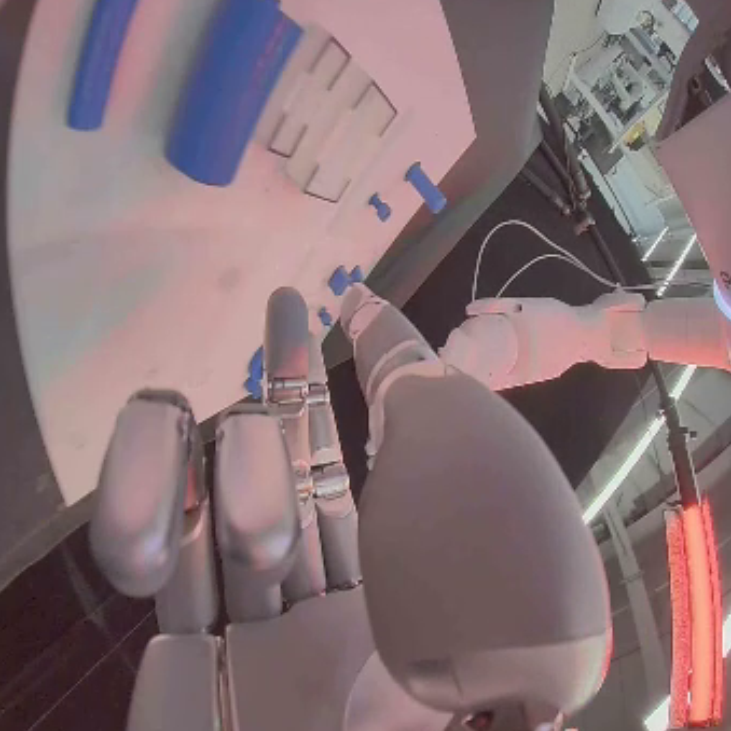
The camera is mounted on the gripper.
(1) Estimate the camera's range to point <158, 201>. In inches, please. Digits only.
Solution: 4.5
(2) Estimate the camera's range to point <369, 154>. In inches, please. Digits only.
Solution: 7.2
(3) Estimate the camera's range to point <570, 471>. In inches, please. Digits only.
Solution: 39.7
